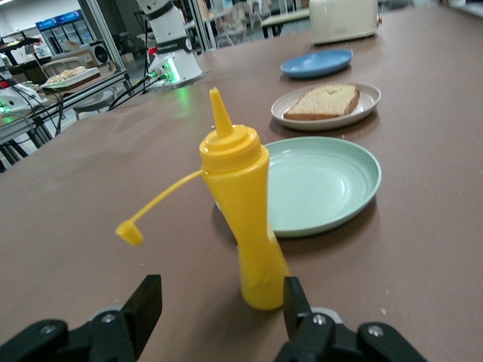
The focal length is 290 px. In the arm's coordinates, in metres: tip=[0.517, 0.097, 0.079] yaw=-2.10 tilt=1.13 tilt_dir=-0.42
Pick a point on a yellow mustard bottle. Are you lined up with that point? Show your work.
Yellow mustard bottle: at (234, 154)
Spot straight below the gripper: below the picture
Offset right in the picture ~ 0.020 m
Offset up in the picture ~ 0.039 m
Picture right, in the arm's axes = (cos(yaw), sin(yaw)) = (cos(-2.10), sin(-2.10)) = (-0.505, -0.863)
Picture up, in the arm's axes = (-sin(yaw), cos(yaw)) = (0.863, -0.505)
Move = offset right * picture right + offset up * picture up = 0.020 * (-0.505, -0.863) + 0.039 * (0.863, -0.505) = (0.024, -0.037) m
New position = tip + move = (0.517, 0.097) + (0.024, -0.037) = (0.541, 0.060) m
Distance to move = sqrt(0.024**2 + (-0.037)**2) = 0.044 m
Lined up (within 0.02 m)? 0.044 >= 0.02, so no
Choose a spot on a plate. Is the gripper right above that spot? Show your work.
Plate: at (324, 179)
Spot straight below the gripper: below the picture
Offset right in the picture ~ 0.100 m
Offset up in the picture ~ 0.206 m
Picture right, in the arm's axes = (cos(yaw), sin(yaw)) = (cos(-2.10), sin(-2.10)) = (-0.505, -0.863)
Picture up, in the arm's axes = (-sin(yaw), cos(yaw)) = (0.863, -0.505)
Move = offset right * picture right + offset up * picture up = 0.100 * (-0.505, -0.863) + 0.206 * (0.863, -0.505) = (0.127, -0.190) m
New position = tip + move = (0.517, 0.097) + (0.127, -0.190) = (0.644, -0.093) m
Distance to move = sqrt(0.127**2 + (-0.190)**2) = 0.229 m
Lined up (within 0.02 m)? 0.229 >= 0.02, so no
